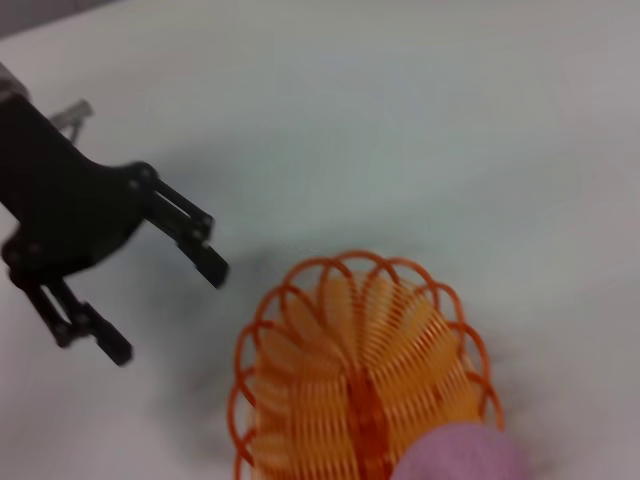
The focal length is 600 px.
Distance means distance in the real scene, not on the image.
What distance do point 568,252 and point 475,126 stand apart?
128 millimetres

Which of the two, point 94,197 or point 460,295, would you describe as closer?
point 94,197

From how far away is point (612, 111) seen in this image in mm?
437

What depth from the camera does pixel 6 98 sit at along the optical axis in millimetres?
323

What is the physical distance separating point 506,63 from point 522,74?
0.063 feet

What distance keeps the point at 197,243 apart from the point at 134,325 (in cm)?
9.6

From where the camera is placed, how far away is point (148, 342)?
1.246 feet

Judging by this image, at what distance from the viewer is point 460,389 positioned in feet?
0.97

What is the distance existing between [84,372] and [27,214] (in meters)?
0.12

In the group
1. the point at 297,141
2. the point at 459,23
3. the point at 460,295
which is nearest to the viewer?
the point at 460,295

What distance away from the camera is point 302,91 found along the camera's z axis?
1.672ft

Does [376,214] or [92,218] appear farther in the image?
[376,214]

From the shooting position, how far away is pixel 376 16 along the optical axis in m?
0.56

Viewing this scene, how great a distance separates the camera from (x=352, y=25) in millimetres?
557

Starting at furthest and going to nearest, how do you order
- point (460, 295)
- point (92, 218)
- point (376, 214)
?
point (376, 214) > point (460, 295) > point (92, 218)

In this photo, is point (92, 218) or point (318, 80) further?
point (318, 80)

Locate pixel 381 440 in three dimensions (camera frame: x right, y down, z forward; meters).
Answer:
(0.028, 0.101, 0.308)

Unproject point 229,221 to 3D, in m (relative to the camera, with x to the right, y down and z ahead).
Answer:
(-0.069, -0.014, 0.433)

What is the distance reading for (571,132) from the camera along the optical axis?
431 millimetres

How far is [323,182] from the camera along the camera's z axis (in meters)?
0.44

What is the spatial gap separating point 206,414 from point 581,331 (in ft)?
0.70

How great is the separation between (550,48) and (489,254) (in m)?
0.21

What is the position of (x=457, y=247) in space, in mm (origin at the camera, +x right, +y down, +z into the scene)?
(83, 4, 386)
